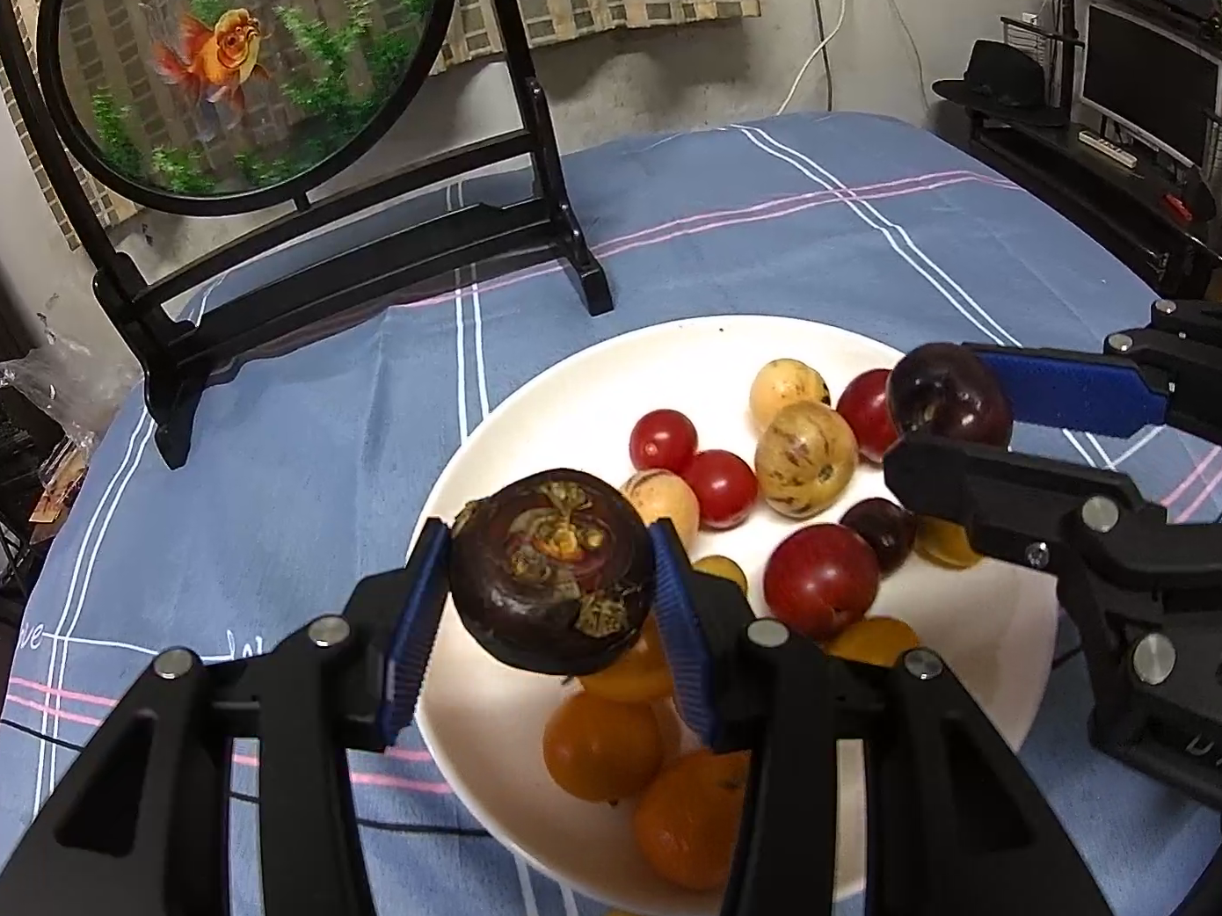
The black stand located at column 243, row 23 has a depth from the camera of 9.5 inches.
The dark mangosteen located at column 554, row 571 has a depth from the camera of 3.9 inches.
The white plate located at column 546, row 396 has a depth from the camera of 10.0 inches.
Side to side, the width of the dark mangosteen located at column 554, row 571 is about 1.6 inches.
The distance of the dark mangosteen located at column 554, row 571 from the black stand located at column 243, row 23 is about 14.1 inches.
